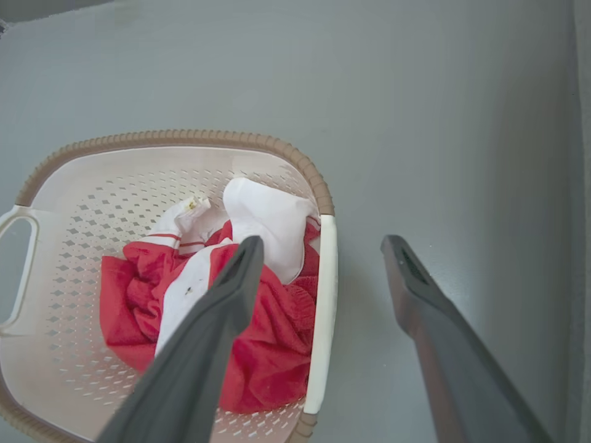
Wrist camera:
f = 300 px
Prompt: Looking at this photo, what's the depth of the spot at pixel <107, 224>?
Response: Approximately 0.322 m.

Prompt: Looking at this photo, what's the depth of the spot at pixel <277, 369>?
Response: Approximately 0.222 m.

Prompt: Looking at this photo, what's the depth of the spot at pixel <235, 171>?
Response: Approximately 0.282 m.

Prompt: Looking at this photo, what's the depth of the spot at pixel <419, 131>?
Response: Approximately 0.323 m.

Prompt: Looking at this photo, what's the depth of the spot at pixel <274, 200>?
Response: Approximately 0.284 m.

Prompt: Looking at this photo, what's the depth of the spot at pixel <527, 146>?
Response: Approximately 0.282 m.

